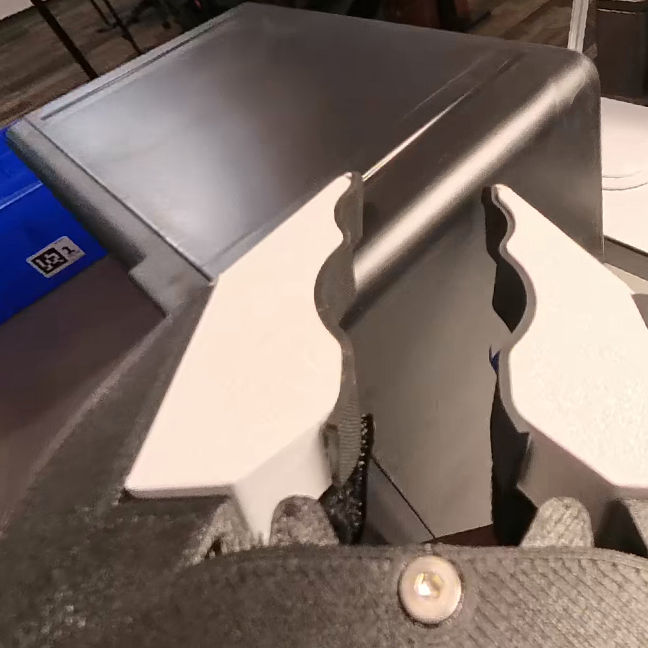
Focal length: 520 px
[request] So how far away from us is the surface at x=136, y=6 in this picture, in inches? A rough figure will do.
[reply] 184
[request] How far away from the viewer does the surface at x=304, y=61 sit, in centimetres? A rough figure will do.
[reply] 23
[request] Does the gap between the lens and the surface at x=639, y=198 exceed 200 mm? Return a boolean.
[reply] true
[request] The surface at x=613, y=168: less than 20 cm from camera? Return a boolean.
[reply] false
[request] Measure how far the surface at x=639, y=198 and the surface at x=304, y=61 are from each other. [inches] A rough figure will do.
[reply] 12
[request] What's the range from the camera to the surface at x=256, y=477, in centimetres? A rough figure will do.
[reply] 7
